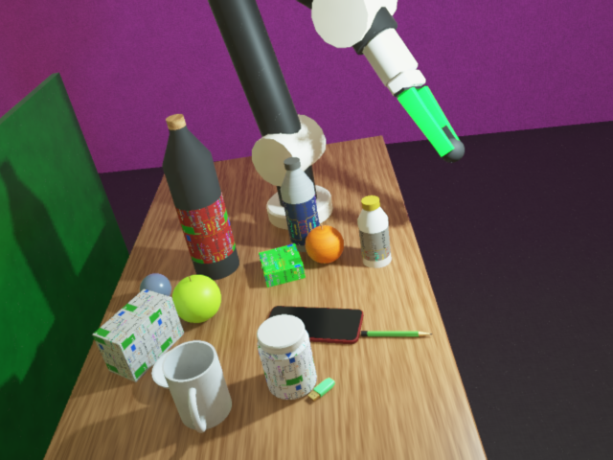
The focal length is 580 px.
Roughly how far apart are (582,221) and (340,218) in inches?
66.48

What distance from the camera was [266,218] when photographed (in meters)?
1.245

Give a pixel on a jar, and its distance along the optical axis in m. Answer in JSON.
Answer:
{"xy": [286, 356], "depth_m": 0.763}

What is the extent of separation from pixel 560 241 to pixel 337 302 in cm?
172.9

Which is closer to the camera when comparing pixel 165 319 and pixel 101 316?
pixel 165 319

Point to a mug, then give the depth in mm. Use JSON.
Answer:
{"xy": [197, 388], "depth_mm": 747}

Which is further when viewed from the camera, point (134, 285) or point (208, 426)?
point (134, 285)

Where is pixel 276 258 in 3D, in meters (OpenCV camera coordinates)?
(-0.056, 0.052, 1.058)

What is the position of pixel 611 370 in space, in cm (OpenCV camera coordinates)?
(93.0, 42.9, 182.9)

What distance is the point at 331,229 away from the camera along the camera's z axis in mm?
1050

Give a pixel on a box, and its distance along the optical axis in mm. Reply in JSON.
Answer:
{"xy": [282, 265], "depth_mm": 1035}

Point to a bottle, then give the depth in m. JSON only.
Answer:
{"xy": [299, 203], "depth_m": 1.056}

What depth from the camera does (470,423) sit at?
739mm

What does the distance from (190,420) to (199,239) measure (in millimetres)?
351

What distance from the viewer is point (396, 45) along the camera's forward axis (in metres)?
0.957

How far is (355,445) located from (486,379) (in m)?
1.256

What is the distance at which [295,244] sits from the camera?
1087mm

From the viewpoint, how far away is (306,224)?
108.2cm

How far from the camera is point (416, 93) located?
3.087 ft

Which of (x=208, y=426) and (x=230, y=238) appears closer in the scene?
(x=208, y=426)

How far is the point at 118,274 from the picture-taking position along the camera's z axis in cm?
160.6
